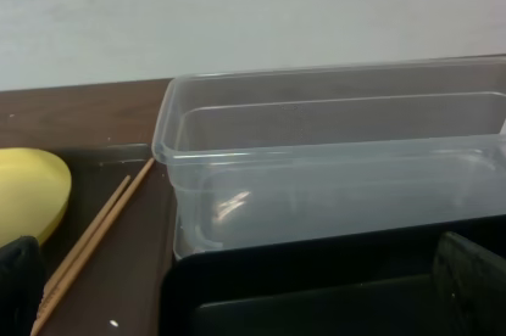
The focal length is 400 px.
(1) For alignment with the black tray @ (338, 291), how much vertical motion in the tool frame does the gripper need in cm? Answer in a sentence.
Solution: In the end effector's frame, the black tray @ (338, 291)'s up/down displacement from the approach line is 14.1 cm down.
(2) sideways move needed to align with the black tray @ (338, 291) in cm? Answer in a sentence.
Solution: Compared with the fingertips, the black tray @ (338, 291) sits off to the side by 7.2 cm to the right.
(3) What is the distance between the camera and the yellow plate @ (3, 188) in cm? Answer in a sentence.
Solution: The distance between the lens and the yellow plate is 39.6 cm.
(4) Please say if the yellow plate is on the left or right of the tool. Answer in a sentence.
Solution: With respect to the fingers, the yellow plate is located on the left.
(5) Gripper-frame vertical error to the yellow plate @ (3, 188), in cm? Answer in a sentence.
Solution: In gripper coordinates, the vertical correction needed to align with the yellow plate @ (3, 188) is 15.0 cm down.
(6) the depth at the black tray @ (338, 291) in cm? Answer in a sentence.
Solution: The distance between the lens and the black tray @ (338, 291) is 26.6 cm.
